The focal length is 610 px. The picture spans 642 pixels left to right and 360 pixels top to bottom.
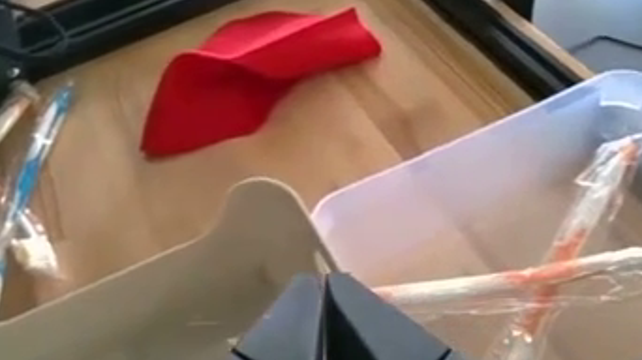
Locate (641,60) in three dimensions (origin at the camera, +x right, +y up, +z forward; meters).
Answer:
(0.812, 0.304, 1.615)

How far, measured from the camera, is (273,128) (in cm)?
40.7

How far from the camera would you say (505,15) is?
0.444 meters

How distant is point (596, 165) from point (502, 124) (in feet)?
0.200

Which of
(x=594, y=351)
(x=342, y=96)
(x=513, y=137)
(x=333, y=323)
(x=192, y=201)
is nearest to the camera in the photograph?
(x=333, y=323)

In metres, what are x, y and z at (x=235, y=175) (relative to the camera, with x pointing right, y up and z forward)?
(-0.055, 0.003, 0.384)

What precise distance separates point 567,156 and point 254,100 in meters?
0.195

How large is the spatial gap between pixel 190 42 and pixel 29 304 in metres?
0.240

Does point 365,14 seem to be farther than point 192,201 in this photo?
Yes

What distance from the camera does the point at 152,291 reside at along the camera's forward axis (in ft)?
0.958

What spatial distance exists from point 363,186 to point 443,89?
6.16 inches

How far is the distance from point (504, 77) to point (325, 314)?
13.89 inches

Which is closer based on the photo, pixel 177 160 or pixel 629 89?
pixel 629 89

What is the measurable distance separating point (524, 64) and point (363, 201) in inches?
6.82

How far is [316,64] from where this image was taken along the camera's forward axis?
0.422 meters

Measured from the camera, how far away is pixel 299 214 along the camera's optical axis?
26.3 centimetres

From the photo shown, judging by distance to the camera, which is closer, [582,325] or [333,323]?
[333,323]

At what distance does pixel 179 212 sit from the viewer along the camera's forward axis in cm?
37.0

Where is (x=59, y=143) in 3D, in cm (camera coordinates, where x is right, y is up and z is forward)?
(-18.8, 2.6, 42.1)

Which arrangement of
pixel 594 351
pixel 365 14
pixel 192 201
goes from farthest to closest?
pixel 365 14 → pixel 192 201 → pixel 594 351

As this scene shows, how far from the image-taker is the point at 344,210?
28.6 cm

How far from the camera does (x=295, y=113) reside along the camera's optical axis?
1.355 feet

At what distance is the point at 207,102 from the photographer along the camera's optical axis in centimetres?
40.0
